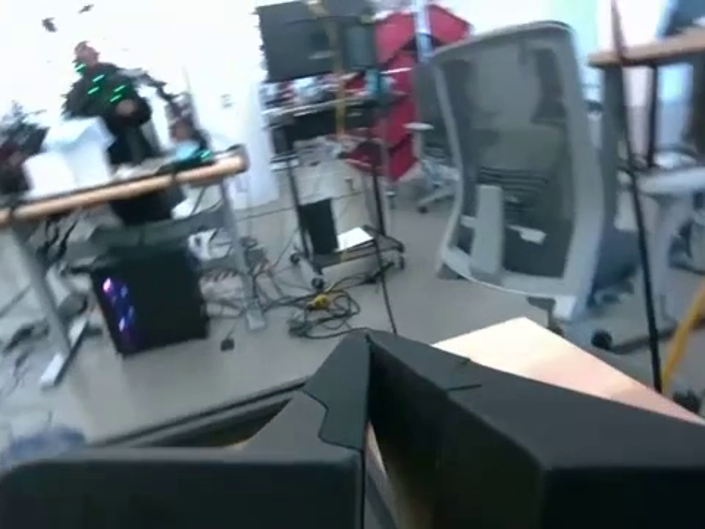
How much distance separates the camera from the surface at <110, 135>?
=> Approx. 7.0 feet
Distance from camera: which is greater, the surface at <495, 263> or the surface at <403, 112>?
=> The surface at <403, 112>
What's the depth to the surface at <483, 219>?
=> Approx. 4.4 feet
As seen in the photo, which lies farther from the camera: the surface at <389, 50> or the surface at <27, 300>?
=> The surface at <389, 50>
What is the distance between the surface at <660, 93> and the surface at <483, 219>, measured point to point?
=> Approx. 6.1 feet
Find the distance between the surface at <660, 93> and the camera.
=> Approx. 8.3 feet
